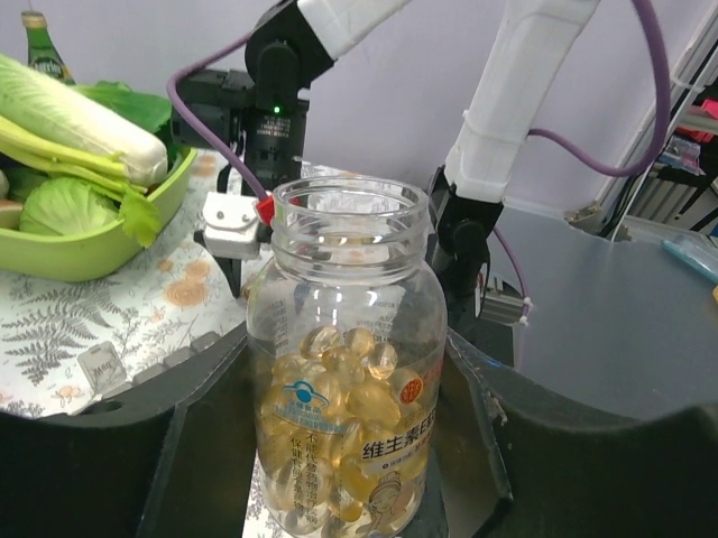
> Work out which of the spot at pixel column 588, row 387 and the spot at pixel column 265, row 173 is closer to the camera. Tell me briefly.
The spot at pixel column 265, row 173 is closest.
> Work out how far the spot at pixel column 233, row 342 is from the camera's viewpoint. [inches] Round it. Tell me briefly.
Looks like 4 inches.
> Of the spot at pixel column 640, row 307 and the spot at pixel column 123, row 47, which is a longer way from the camera? Tell me briefly.
the spot at pixel column 123, row 47
> How much distance separates the camera from the spot at pixel column 452, row 356 in inches? Round it. Tell me briefly.
Depth: 4 inches.
> Measure the straight-line distance from the spot at pixel column 452, row 356 to the spot at pixel column 123, row 47. [inches] Round it. Tell me briefly.
Estimated: 35 inches.
> How far from the camera would you say the spot at pixel column 684, row 367 is in inches? Round it. Tell me briefly.
I'd estimate 21 inches.
